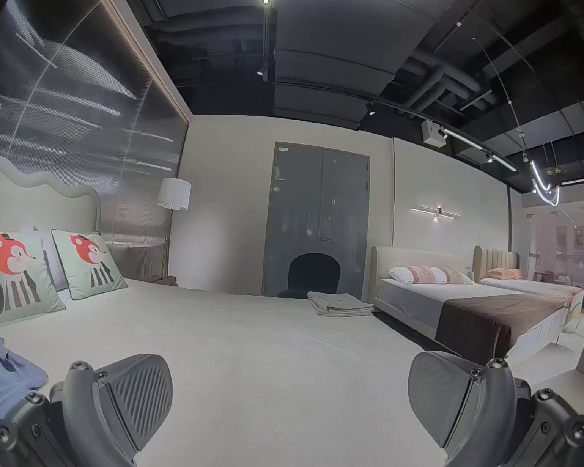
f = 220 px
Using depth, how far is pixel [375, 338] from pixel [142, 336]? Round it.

about 32 in

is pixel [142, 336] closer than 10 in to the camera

no

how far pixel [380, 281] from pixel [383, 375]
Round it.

about 96 in

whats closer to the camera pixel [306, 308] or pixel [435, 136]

pixel [306, 308]

